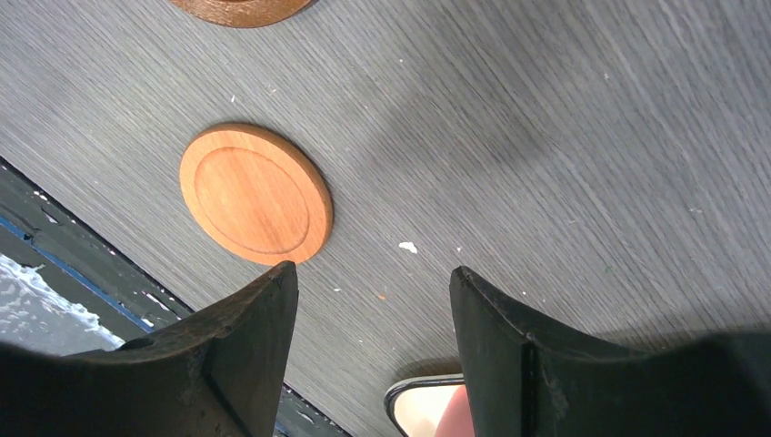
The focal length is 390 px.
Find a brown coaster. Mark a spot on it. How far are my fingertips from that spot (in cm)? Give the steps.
Where the fingertips would meet: pixel (372, 271), depth ≈ 14.9 cm
Brown coaster: pixel (255, 195), depth ≈ 21.4 cm
Ahead = object depth - fingertip depth = 21.4 - 14.9 = 6.5 cm
Right of the fingertips ≈ -6.5 cm
Down from the fingertips ≈ -3.3 cm
Straight-line distance = sqrt(ahead^2 + right^2 + down^2) = sqrt(6.5^2 + (-6.5)^2 + (-3.3)^2) = 9.8 cm
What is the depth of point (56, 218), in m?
0.285
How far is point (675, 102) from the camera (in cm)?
14.4
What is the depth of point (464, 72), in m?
0.157
